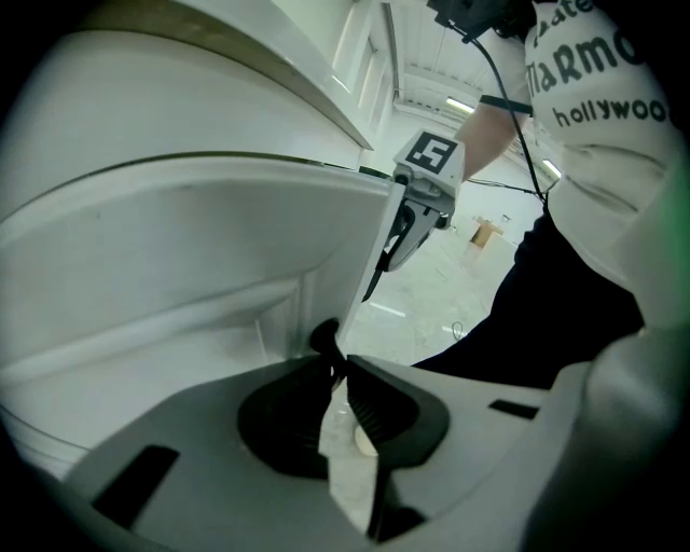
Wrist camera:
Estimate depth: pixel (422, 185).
0.172 meters

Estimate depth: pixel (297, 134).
0.203 meters

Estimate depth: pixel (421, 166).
0.159 meters

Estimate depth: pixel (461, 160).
0.133 meters

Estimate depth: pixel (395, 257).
0.186 meters

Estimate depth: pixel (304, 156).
0.256 meters

